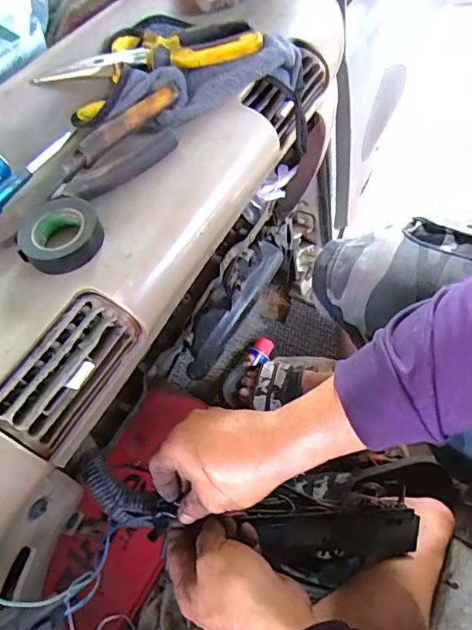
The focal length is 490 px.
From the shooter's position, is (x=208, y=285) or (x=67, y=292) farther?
(x=208, y=285)

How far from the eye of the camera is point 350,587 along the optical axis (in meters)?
0.489

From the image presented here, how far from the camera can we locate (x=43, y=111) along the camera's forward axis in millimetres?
417

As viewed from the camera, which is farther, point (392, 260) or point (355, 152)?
point (355, 152)

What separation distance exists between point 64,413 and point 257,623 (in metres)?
0.195

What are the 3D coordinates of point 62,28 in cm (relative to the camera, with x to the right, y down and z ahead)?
(-17.2, -28.3, 48.9)

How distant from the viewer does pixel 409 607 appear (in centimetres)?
49.3

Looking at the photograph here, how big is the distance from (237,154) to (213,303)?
0.360 meters

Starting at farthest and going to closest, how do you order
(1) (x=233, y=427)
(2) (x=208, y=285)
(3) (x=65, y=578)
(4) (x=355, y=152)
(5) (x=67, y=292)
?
(4) (x=355, y=152) > (3) (x=65, y=578) > (2) (x=208, y=285) > (1) (x=233, y=427) > (5) (x=67, y=292)

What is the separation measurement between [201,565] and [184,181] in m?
0.295

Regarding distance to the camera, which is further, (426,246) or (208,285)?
(208,285)

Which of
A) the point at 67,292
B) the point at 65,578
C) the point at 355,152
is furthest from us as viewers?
the point at 355,152

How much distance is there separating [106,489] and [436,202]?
74.27 inches

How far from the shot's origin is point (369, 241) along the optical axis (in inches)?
17.31

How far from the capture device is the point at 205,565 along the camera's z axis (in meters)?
0.375

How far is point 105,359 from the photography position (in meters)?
0.330

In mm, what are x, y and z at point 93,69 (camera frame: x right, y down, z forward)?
(-120, -207, 416)

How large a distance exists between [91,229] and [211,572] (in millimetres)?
269

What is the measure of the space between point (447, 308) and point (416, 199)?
1.858m

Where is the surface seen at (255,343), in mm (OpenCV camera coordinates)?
(37, 53, 932)

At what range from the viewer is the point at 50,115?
418 mm

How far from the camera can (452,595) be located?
600mm

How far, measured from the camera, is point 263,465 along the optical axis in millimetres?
371
